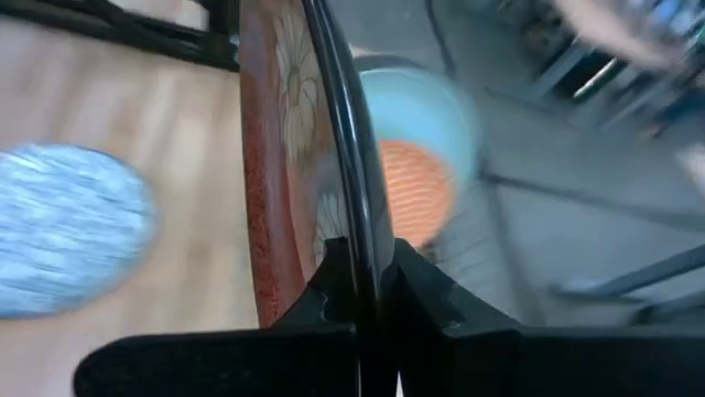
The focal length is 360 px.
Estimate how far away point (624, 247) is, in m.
2.38
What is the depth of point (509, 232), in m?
1.99
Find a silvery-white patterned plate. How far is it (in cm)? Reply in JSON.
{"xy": [77, 204], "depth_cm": 40.9}
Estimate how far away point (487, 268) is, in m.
1.79
